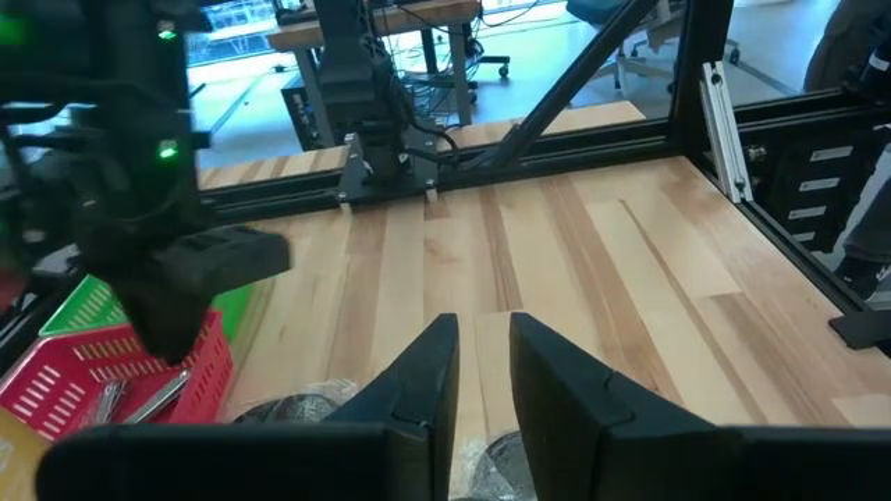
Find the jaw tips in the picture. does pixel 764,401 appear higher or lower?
Lower.
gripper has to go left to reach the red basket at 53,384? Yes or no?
Yes.
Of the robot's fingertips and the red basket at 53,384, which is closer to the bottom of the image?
The red basket at 53,384.
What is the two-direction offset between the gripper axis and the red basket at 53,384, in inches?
12.8 in to the left; 6.4 in down.
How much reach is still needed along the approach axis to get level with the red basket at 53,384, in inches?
7.9 in.
